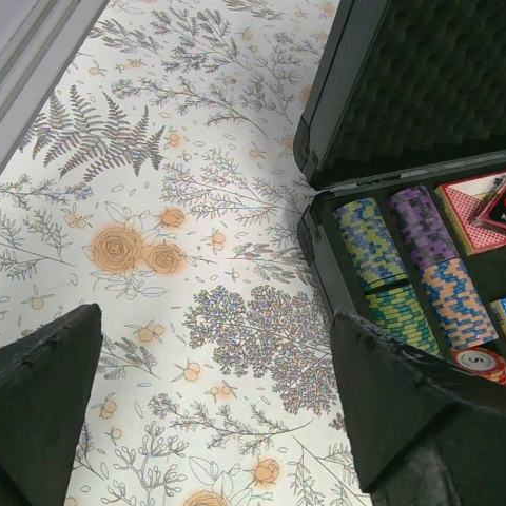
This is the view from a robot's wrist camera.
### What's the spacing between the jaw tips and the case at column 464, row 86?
32.0 cm

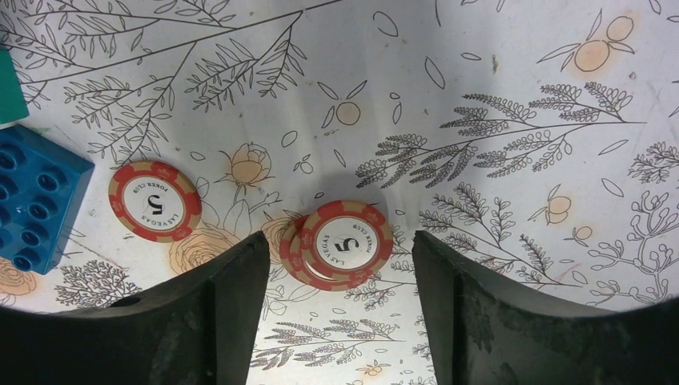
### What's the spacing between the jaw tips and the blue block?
11.9 cm

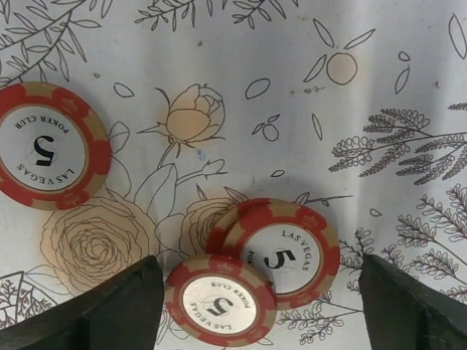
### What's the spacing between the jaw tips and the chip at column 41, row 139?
8.0 cm

